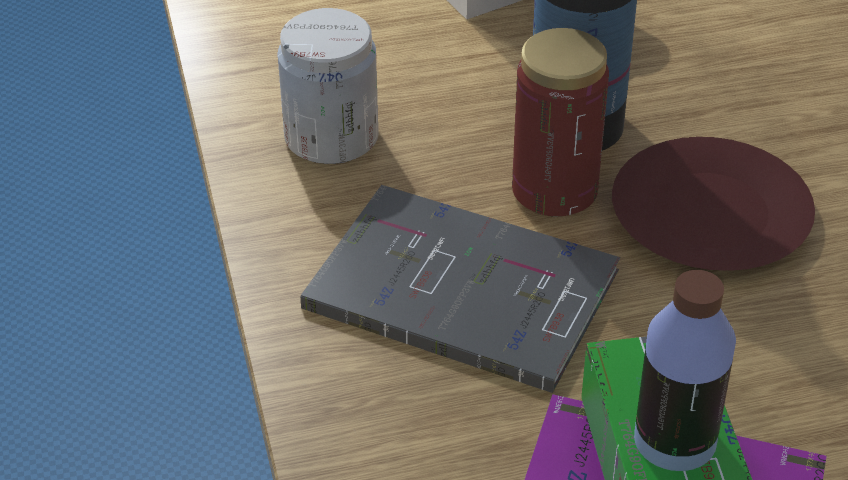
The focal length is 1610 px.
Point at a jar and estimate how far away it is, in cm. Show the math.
Location: (559, 121)
Edge pixels: (555, 216), (565, 28)
Size in pixels = √((565 − 555)² + (216 − 28)²) = 188 px
True size ≈ 16.3 cm
Depth = focal length × true size ÷ size in pixels = 1610 × 16.3 ÷ 188 = 139.6 cm
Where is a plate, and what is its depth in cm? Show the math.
Location: (713, 203)
Edge pixels: (613, 186), (813, 220)
Size in pixels = √((813 − 613)² + (220 − 186)²) = 203 px
True size ≈ 17.1 cm
Depth = focal length × true size ÷ size in pixels = 1610 × 17.1 ÷ 203 = 135.6 cm
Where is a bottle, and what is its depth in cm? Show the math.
Location: (685, 375)
Edge pixels: (643, 362), (729, 377)
Size in pixels = √((729 − 643)² + (377 − 362)²) = 87 px
True size ≈ 5.5 cm
Depth = focal length × true size ÷ size in pixels = 1610 × 5.5 ÷ 87 = 101.8 cm
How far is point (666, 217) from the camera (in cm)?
138.8
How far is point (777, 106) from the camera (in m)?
1.507
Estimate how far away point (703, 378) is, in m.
1.010
